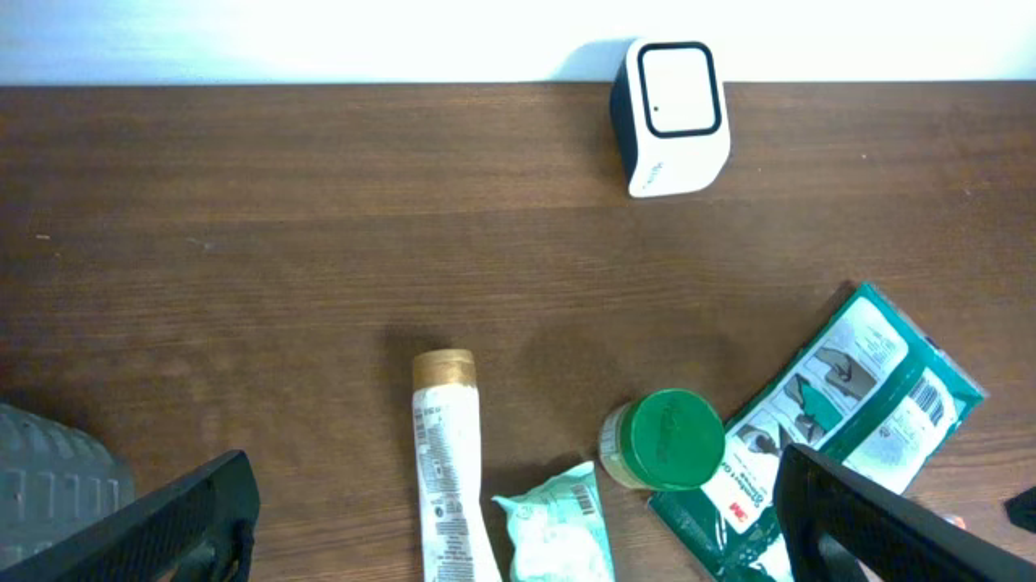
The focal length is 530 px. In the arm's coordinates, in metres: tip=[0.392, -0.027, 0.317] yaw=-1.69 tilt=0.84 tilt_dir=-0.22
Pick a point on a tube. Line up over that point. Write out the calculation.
Tube: at (455, 540)
Going straight down, the gripper lands at: (468, 495)
Error right in the picture: about -0.008 m
Error up in the picture: about -0.029 m
Picture right, in the arm's axes = (cos(yaw), sin(yaw)) = (cos(-1.69), sin(-1.69)) = (-0.119, -0.993)
Picture up, in the arm's axes = (-sin(yaw), cos(yaw)) = (0.993, -0.119)
Move = error right * picture right + error up * picture up = -0.008 * (-0.119, -0.993) + (-0.029) * (0.993, -0.119) = (-0.028, 0.011) m
Goal = tip + move = (0.392, -0.027) + (-0.028, 0.011) = (0.364, -0.016) m
Distance to move = sqrt((-0.028)^2 + 0.011^2) = 0.030 m
Lined up already (within 0.02 m)? 0.030 >= 0.02, so no
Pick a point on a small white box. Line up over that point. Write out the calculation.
Small white box: at (667, 89)
Going straight down, the gripper lands at: (468, 495)
Error right in the picture: about 0.157 m
Error up in the picture: about 0.335 m
Picture right, in the arm's axes = (cos(yaw), sin(yaw)) = (cos(-1.69), sin(-1.69)) = (-0.119, -0.993)
Picture up, in the arm's axes = (-sin(yaw), cos(yaw)) = (0.993, -0.119)
Move = error right * picture right + error up * picture up = 0.157 * (-0.119, -0.993) + 0.335 * (0.993, -0.119) = (0.314, -0.196) m
Goal = tip + move = (0.392, -0.027) + (0.314, -0.196) = (0.706, -0.223) m
Distance to move = sqrt(0.314^2 + (-0.196)^2) = 0.370 m
Lined up already (within 0.02 m)? 0.370 >= 0.02, so no
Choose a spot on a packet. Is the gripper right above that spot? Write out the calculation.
Packet: at (556, 516)
Going straight down, the gripper lands at: (468, 495)
Error right in the picture: about 0.062 m
Error up in the picture: about -0.013 m
Picture right, in the arm's axes = (cos(yaw), sin(yaw)) = (cos(-1.69), sin(-1.69)) = (-0.119, -0.993)
Picture up, in the arm's axes = (-sin(yaw), cos(yaw)) = (0.993, -0.119)
Move = error right * picture right + error up * picture up = 0.062 * (-0.119, -0.993) + (-0.013) * (0.993, -0.119) = (-0.020, -0.060) m
Goal = tip + move = (0.392, -0.027) + (-0.020, -0.060) = (0.372, -0.087) m
Distance to move = sqrt((-0.020)^2 + (-0.060)^2) = 0.063 m
Lined up (within 0.02 m)? 0.063 >= 0.02, so no
